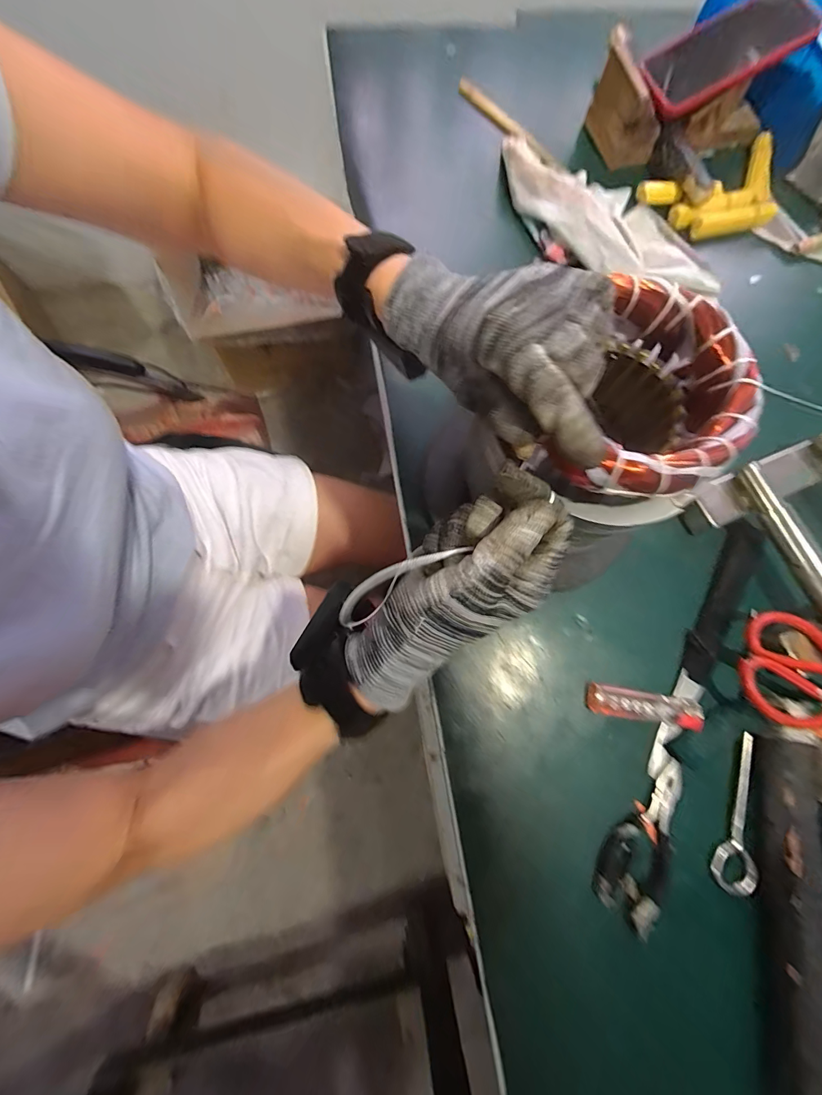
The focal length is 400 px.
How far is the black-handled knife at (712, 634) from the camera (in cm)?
35.0
